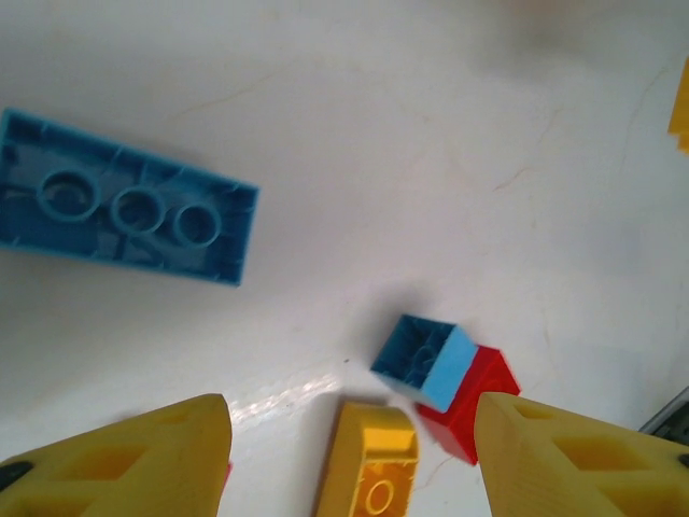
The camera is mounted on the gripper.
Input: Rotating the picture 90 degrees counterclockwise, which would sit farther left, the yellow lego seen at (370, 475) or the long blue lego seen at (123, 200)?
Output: the long blue lego
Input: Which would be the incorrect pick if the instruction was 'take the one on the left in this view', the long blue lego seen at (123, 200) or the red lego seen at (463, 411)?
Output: the red lego
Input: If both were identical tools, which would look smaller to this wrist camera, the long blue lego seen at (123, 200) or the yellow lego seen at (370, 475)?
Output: the yellow lego
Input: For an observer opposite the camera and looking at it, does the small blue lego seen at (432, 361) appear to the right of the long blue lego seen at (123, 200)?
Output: no
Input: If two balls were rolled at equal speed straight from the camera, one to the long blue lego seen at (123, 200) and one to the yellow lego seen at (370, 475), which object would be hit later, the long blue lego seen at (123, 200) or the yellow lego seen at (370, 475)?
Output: the yellow lego
